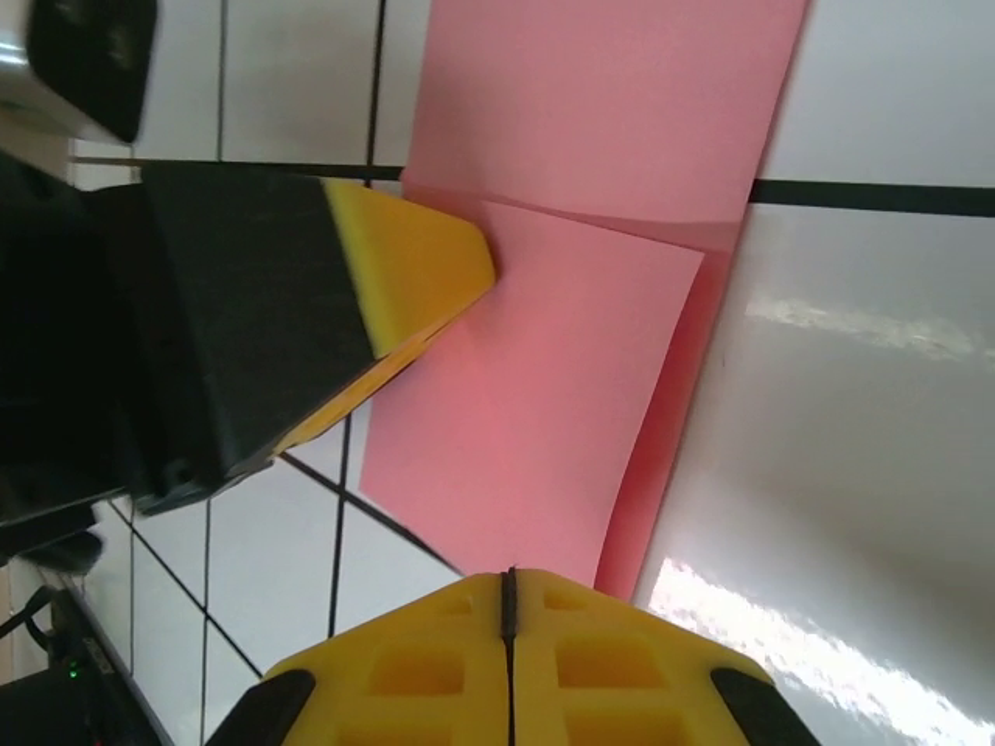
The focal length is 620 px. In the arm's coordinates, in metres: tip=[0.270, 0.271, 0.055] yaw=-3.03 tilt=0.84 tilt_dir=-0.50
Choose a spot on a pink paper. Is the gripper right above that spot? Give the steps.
Pink paper: pixel (499, 462)
Where the gripper would land: (652, 543)
Gap right in the picture ≈ -0.041 m
Gap up in the picture ≈ 0.013 m
Picture right, in the arm's axes = (cos(yaw), sin(yaw)) = (cos(-3.03), sin(-3.03)) = (-0.994, -0.111)
Picture up, in the arm's axes = (-sin(yaw), cos(yaw)) = (0.111, -0.994)
Move = gap right × picture right + gap up × picture up = -0.041 × (-0.994, -0.111) + 0.013 × (0.111, -0.994) = (0.042, -0.008) m
Goal = tip + move = (0.270, 0.271) + (0.042, -0.008) = (0.312, 0.263) m
Length of the move = √(0.042² + (-0.008)²) = 0.043 m
Lined up (within 0.02 m)? 0.043 ≥ 0.02, so no
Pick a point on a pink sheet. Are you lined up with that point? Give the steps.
Pink sheet: pixel (619, 115)
Where the gripper would land: (652, 543)
Gap right in the picture ≈ -0.003 m
Gap up in the picture ≈ 0.086 m
Picture right, in the arm's axes = (cos(yaw), sin(yaw)) = (cos(-3.03), sin(-3.03)) = (-0.994, -0.111)
Picture up, in the arm's axes = (-sin(yaw), cos(yaw)) = (0.111, -0.994)
Move = gap right × picture right + gap up × picture up = -0.003 × (-0.994, -0.111) + 0.086 × (0.111, -0.994) = (0.013, -0.085) m
Goal = tip + move = (0.270, 0.271) + (0.013, -0.085) = (0.283, 0.186) m
Length of the move = √(0.013² + (-0.085)²) = 0.086 m
Lined up (within 0.02 m)? 0.086 ≥ 0.02, so no
